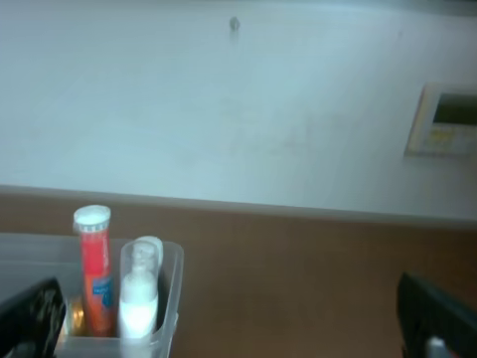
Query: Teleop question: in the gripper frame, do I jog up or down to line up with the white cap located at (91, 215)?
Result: down
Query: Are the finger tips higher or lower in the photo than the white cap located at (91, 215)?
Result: lower
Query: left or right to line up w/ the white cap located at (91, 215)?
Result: left
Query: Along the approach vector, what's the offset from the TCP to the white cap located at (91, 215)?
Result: ~0.197 m
